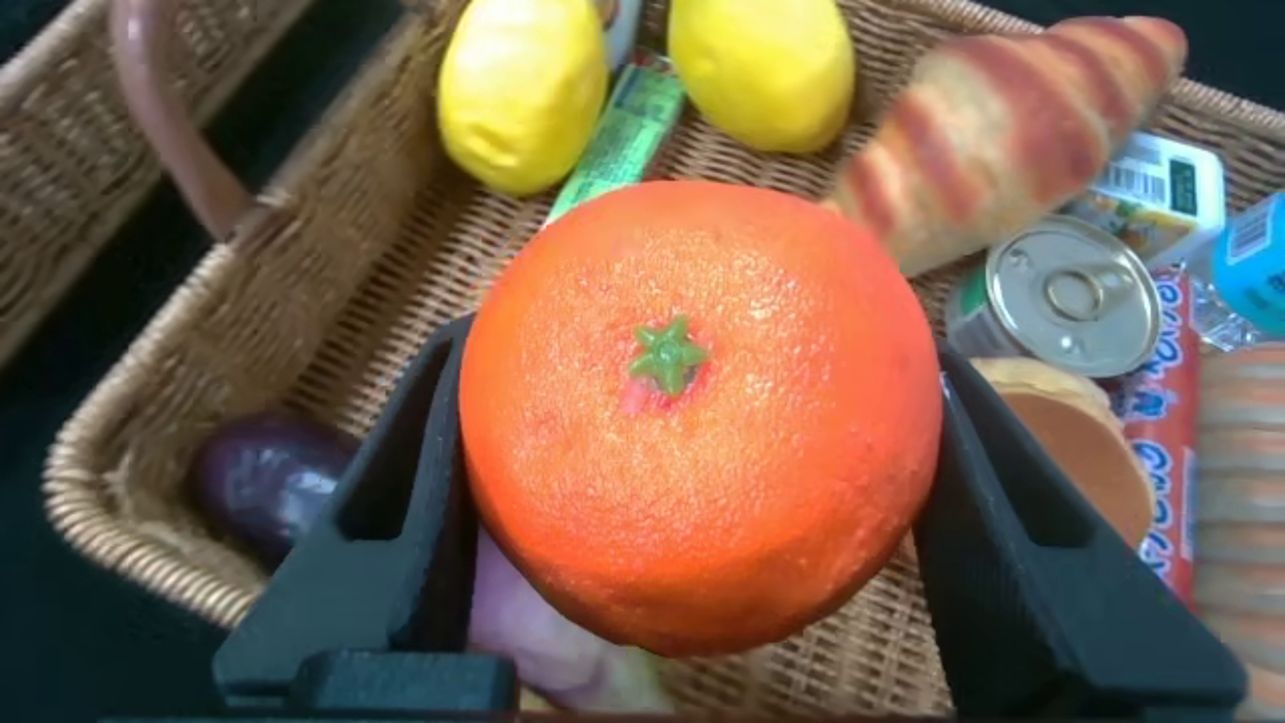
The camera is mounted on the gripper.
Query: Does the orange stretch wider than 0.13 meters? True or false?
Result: False.
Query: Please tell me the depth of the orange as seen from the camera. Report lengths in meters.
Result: Roughly 0.084 meters from the viewpoint.
